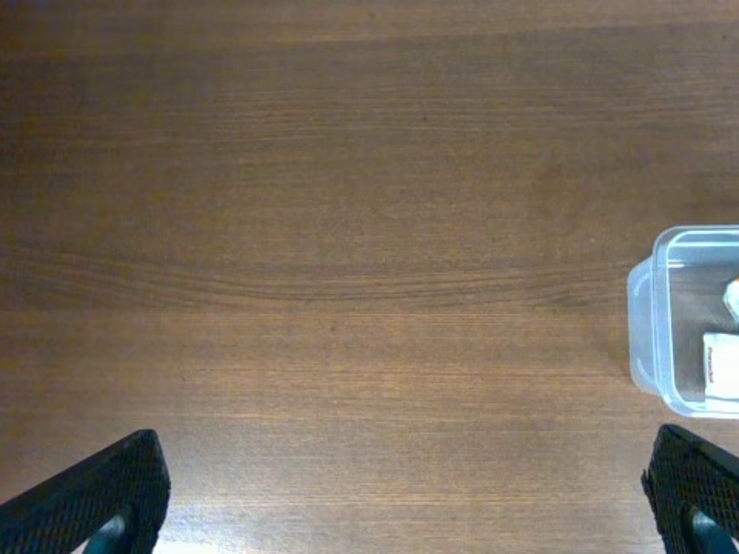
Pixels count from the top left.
How far across, left or right, is the container at (685,262) from the jaws?
Answer: 24.4 centimeters right
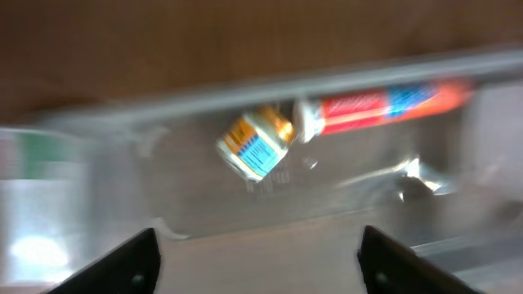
How far across, left or right, is the gold-lidded jar at (255,143) from the jaws?
Answer: 0.6 centimeters left
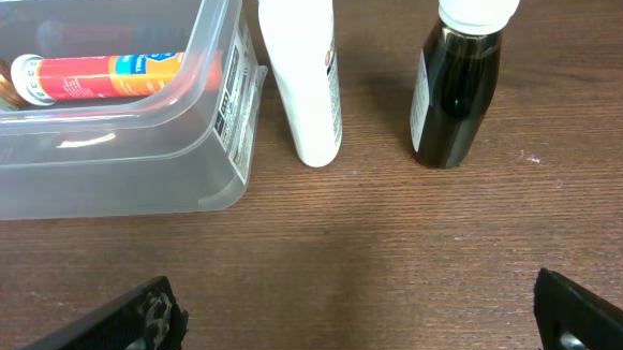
How far across, left or right, is the dark bottle at (461,52) from the jaws?
Answer: 5.0 centimeters right
